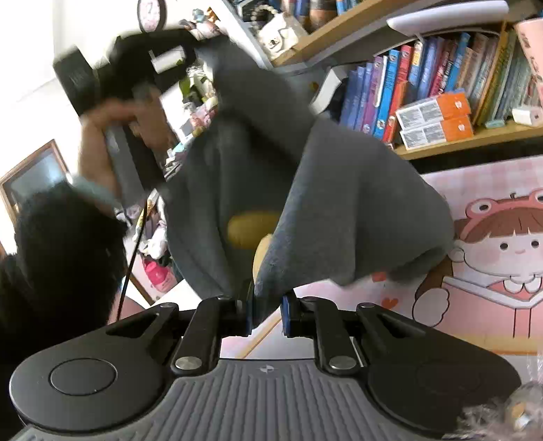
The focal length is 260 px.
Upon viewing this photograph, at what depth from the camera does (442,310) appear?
0.17m

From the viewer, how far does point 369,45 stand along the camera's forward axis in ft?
1.52

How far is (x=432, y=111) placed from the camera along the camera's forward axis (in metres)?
0.35

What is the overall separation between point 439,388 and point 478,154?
0.47 m

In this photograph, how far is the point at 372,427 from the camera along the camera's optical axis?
35 millimetres

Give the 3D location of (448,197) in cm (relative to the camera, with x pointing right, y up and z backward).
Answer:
(24.4, 3.2, -30.0)

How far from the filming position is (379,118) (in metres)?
0.49

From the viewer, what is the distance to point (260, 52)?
489 millimetres

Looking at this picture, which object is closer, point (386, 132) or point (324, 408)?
point (324, 408)

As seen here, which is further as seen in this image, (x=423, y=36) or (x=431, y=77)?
(x=431, y=77)

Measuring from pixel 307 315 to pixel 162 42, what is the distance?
228mm

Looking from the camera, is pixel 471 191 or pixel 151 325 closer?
pixel 151 325

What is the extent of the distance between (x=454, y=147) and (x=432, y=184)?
8.6 centimetres

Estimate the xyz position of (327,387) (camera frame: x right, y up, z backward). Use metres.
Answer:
(0.012, -0.036, -0.047)

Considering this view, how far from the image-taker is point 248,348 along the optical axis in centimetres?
25.4

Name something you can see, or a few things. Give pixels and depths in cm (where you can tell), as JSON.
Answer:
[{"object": "wooden bookshelf", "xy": [476, 135], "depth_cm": 31.9}, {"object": "pink cartoon mat", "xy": [501, 254]}, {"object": "dark sleeve", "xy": [56, 257]}, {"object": "round clock", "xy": [151, 11]}, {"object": "dark grey garment", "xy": [329, 187]}]

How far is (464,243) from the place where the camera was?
8.52 inches

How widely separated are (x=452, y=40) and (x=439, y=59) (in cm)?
5.0
